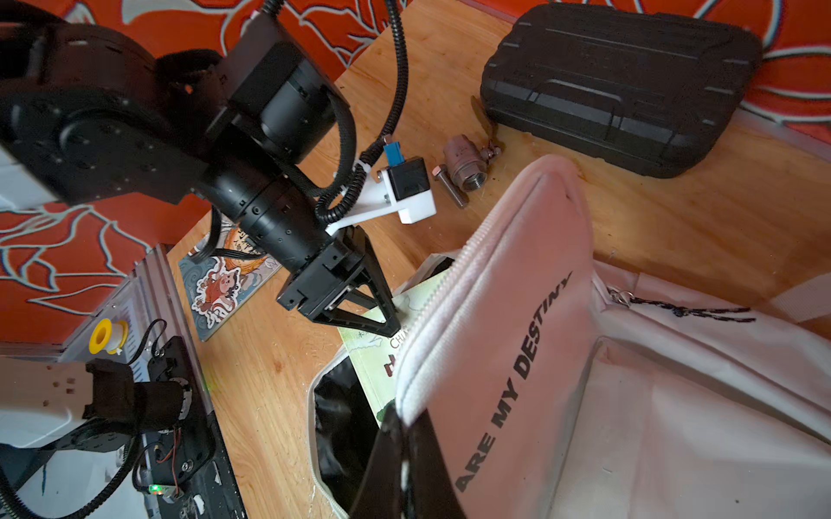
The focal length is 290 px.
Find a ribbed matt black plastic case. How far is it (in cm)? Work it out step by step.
Position in the image: (627, 87)
Edge pixels: (508, 35), (730, 115)
Apparent span = sqrt((730 - 508)^2 + (115 - 35)^2) = 236 px
Real span ≈ 24.0 cm
Distance from the camera = focal length * real span / apparent span = 290 * 24.0 / 236 = 29.5 cm
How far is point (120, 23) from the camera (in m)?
0.39
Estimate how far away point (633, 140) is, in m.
0.29
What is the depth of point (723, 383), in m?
0.23
